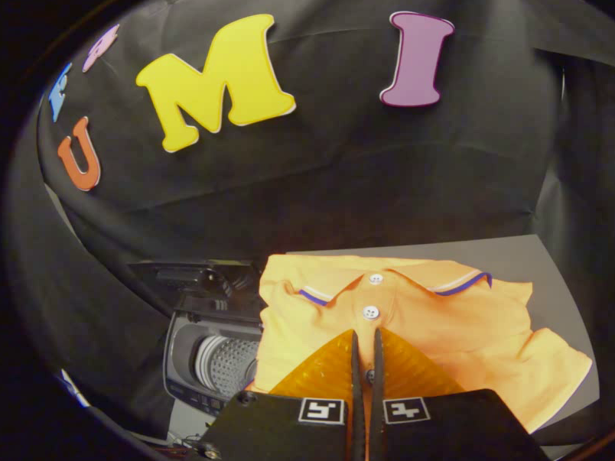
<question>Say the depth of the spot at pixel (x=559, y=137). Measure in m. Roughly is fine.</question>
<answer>0.29</answer>
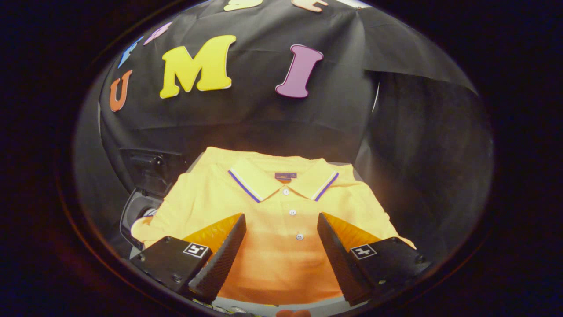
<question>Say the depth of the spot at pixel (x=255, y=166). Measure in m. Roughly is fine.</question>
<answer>0.22</answer>
